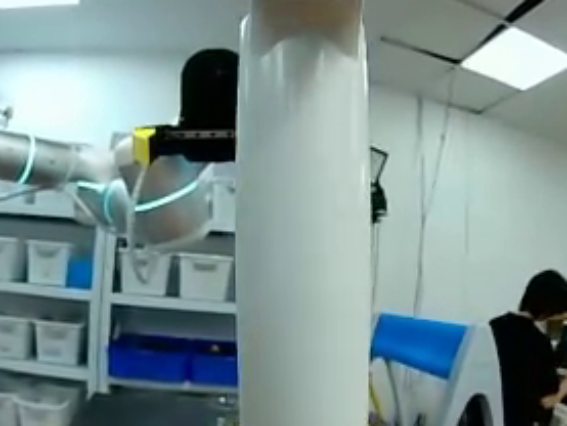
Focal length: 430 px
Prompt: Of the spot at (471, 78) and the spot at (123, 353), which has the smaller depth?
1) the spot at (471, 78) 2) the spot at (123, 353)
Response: 2

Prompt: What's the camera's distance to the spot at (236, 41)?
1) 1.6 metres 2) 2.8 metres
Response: 2

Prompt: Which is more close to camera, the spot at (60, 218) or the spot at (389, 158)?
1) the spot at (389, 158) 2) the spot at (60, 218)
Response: 2

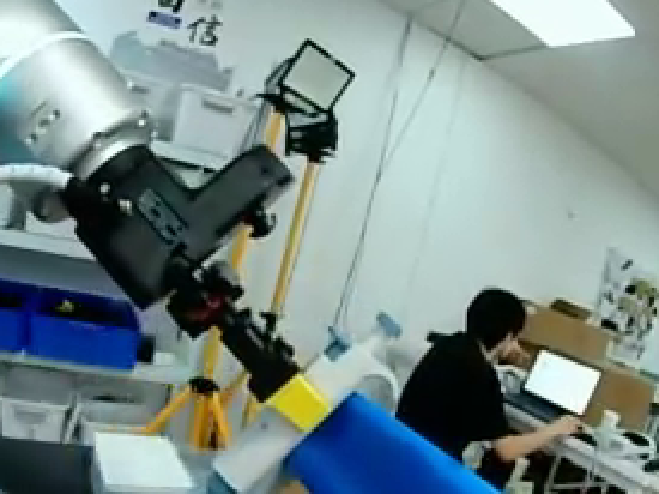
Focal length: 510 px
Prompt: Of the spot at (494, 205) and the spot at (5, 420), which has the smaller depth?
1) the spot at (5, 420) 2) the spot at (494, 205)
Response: 1

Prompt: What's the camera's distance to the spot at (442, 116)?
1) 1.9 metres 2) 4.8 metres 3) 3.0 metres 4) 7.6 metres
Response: 3

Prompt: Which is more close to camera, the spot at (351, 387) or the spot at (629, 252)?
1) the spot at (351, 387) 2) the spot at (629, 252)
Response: 1

